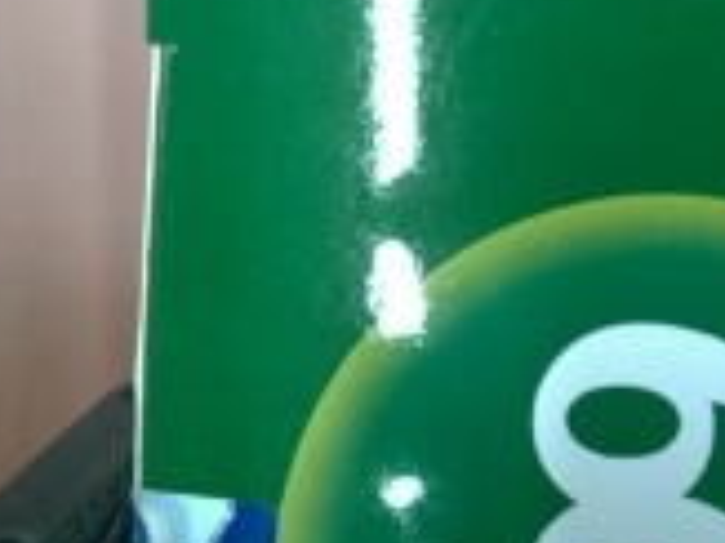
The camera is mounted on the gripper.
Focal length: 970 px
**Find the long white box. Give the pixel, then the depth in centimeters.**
long white box not visible

**How far from the camera would you say the green box at (x=660, y=442) is?**
6.7 cm

